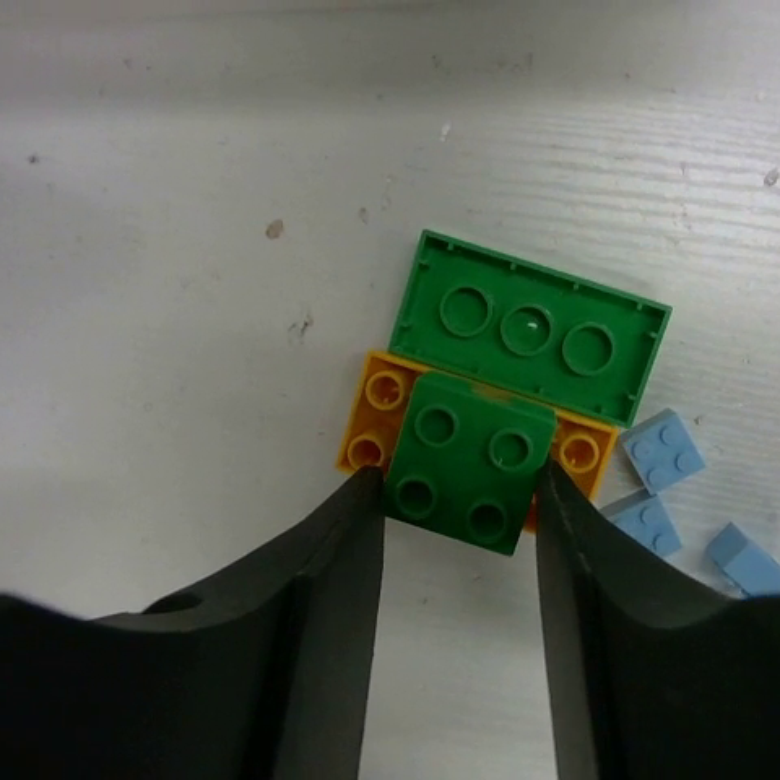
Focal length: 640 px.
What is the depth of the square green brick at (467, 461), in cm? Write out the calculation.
True size ≈ 3.1 cm
Edge pixels: (443, 533), (488, 399)
Size in the image = sqrt((488 - 443)^2 + (533 - 399)^2) = 141 px
Depth = focal length * true size / size in the image = 640 * 3.1 / 141 = 14.1 cm
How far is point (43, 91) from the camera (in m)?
0.17
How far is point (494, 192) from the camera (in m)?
0.17
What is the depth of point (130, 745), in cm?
4.6
